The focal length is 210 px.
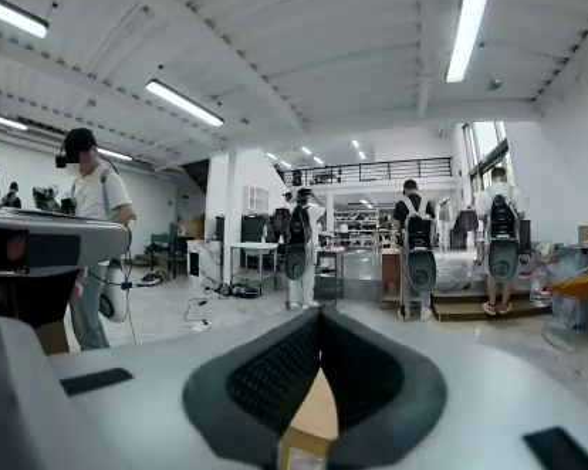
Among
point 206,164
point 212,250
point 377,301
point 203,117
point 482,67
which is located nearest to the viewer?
point 482,67

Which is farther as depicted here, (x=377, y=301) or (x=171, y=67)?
(x=377, y=301)

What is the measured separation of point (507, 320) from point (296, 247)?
99.72 inches

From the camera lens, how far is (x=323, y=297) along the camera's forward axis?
309.4 cm

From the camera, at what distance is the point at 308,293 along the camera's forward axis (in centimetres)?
273.6

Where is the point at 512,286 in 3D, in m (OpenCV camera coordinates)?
(2.276, 0.650, 1.625)

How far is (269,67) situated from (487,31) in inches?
88.08

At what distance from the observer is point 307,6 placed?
44.20 inches

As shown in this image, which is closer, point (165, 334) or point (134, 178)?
point (165, 334)

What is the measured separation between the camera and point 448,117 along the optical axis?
2.20m

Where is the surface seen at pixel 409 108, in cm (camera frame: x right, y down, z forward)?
(160.6, -175.7, 241.6)

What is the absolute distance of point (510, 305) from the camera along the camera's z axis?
163.4cm

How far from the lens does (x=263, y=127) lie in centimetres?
338.8

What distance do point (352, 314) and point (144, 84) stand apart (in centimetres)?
385.3

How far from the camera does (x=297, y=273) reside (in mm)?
2627

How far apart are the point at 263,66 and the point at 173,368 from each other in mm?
2855

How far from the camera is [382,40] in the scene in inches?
54.02

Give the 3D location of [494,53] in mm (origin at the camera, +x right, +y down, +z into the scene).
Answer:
(1962, -1756, 1103)

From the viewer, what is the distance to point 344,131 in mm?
2926

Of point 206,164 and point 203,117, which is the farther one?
point 206,164

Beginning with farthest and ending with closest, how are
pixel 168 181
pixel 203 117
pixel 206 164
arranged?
1. pixel 168 181
2. pixel 206 164
3. pixel 203 117

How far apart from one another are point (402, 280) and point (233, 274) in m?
2.67

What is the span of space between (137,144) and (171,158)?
902 millimetres
